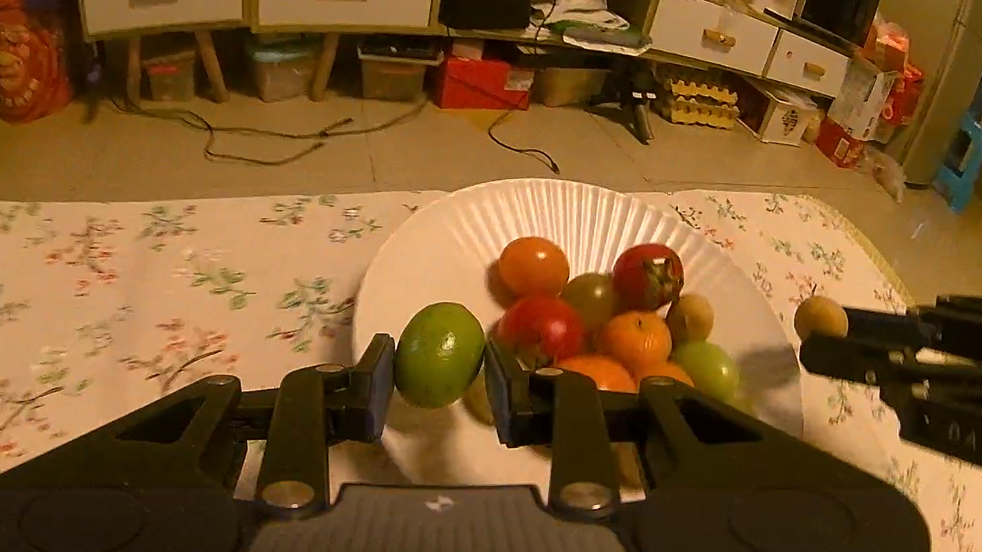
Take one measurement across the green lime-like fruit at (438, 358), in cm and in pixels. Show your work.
Physical span ≈ 3.4 cm
Edges: (429, 409), (449, 302)
Apparent span = √((449 - 429)² + (409 - 302)²) = 109 px
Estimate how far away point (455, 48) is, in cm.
109.8
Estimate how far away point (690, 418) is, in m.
0.083
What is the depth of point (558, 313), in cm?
21.4
